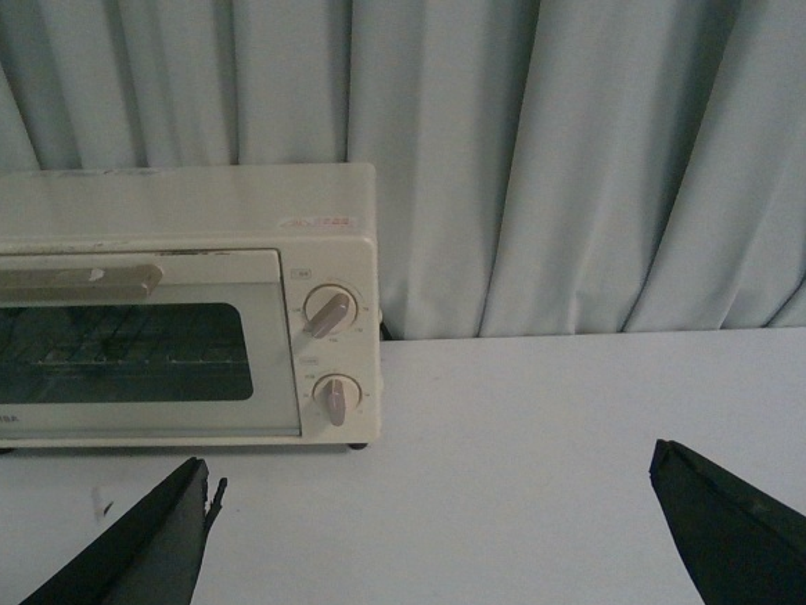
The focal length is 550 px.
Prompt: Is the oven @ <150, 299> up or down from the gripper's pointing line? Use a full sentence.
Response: In the end effector's frame, pointing straight at the oven @ <150, 299> requires the gripper to move down.

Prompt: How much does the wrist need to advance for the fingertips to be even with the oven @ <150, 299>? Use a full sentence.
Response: The axial distance from the jaws to the oven @ <150, 299> is 26.6 centimeters.

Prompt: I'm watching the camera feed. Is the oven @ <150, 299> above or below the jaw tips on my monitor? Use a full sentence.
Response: The oven @ <150, 299> appears above the jaw tips in the frame.

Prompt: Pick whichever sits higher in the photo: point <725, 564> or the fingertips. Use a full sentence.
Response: In the photo, the fingertips appear higher than point <725, 564>.

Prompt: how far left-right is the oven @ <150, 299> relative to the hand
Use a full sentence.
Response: The lateral offset of the oven @ <150, 299> from the gripper fingertips is 15.6 centimeters left.

